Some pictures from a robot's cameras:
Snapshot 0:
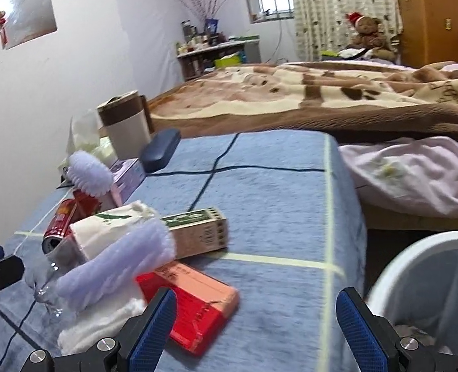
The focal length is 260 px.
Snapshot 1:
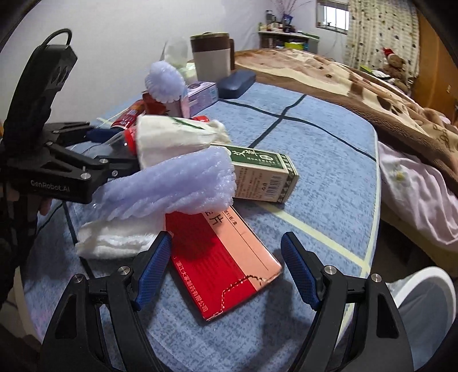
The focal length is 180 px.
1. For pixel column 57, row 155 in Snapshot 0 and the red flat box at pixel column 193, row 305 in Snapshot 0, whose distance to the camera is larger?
Pixel column 57, row 155 in Snapshot 0 sits farther back.
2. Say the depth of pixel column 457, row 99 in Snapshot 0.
I'd estimate 58.1 centimeters.
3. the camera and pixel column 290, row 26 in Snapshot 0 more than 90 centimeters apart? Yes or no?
yes
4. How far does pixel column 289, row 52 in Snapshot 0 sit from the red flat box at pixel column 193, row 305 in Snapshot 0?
Looks like 269.2 centimeters.
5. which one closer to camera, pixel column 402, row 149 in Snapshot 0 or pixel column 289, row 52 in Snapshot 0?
Pretty sure it's pixel column 402, row 149 in Snapshot 0.
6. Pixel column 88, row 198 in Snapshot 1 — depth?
Its depth is about 8.4 centimeters.
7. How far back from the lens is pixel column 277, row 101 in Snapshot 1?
Roughly 27.8 centimeters from the viewpoint.
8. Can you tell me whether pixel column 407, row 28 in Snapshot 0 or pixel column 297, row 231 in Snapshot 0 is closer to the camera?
pixel column 297, row 231 in Snapshot 0
